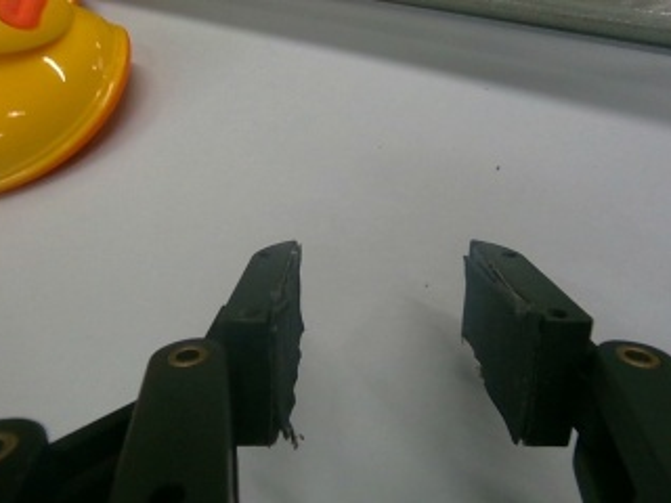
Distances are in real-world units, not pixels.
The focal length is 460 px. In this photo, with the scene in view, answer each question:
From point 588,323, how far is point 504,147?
0.103 metres

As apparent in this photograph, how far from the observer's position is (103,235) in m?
0.164

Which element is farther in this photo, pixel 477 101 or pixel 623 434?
pixel 477 101

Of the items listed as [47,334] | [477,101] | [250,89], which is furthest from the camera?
[250,89]

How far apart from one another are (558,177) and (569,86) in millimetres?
45

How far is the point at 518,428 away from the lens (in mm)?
72

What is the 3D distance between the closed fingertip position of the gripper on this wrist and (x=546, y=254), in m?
0.053

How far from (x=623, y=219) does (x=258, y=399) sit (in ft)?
0.391

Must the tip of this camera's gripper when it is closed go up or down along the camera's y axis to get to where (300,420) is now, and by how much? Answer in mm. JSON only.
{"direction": "down", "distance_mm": 37}

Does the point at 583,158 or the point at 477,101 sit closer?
the point at 583,158

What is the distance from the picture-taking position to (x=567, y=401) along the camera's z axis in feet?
0.226

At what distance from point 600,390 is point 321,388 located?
72 mm

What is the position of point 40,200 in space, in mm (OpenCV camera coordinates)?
(-116, -20, 180)

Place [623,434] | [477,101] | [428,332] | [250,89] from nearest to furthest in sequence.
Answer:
1. [623,434]
2. [428,332]
3. [477,101]
4. [250,89]

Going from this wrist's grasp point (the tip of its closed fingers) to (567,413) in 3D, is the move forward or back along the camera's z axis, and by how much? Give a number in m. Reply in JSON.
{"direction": "back", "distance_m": 0.043}

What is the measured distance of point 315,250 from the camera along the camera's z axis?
0.145 m

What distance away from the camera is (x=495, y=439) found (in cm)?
10.6

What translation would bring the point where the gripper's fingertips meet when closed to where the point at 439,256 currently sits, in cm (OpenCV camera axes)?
(2.0, -0.5, 2.4)

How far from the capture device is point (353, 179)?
15.8 cm

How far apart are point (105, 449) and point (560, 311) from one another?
0.223 feet

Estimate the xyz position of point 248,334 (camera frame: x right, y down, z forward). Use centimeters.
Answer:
(-1.3, 1.3, 7.0)

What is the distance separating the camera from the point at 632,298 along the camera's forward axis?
11.9 cm

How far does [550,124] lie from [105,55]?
6.73 inches

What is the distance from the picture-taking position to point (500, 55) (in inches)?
7.16

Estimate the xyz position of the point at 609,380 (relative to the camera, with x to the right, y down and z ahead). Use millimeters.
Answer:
(37, 17, 60)

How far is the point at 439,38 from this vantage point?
0.194 m

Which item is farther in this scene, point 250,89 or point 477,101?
point 250,89
